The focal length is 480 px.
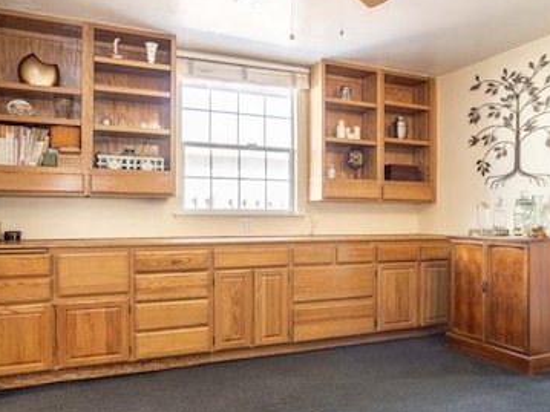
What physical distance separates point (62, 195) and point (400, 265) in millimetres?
2860

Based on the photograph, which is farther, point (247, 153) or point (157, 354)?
point (247, 153)

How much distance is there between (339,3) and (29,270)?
272cm

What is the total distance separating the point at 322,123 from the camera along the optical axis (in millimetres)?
4514

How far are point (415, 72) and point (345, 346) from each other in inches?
110

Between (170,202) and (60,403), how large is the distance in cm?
182

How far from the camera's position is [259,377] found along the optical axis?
3.40 m

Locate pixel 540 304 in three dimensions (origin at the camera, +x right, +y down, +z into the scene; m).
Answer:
(1.95, 0.72, 3.38)

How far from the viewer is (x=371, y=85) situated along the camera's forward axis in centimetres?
478

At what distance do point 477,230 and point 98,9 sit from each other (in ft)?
11.4

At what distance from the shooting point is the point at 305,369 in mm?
3543

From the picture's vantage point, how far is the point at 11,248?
3.23 m

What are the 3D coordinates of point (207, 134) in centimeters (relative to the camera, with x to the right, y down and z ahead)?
(-60, -64, 448)

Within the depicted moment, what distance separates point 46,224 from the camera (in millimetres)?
3897

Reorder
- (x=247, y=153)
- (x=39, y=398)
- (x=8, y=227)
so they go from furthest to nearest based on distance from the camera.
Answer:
1. (x=247, y=153)
2. (x=8, y=227)
3. (x=39, y=398)

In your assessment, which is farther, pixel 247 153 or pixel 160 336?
pixel 247 153

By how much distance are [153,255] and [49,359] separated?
3.14ft

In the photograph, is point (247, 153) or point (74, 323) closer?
point (74, 323)

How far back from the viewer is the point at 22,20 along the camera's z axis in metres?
3.69

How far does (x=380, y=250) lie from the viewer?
4.29 meters

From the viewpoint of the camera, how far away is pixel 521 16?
3428 millimetres

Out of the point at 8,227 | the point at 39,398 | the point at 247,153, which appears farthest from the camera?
the point at 247,153

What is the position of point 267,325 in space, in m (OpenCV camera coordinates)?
(-0.05, 0.97, 3.88)
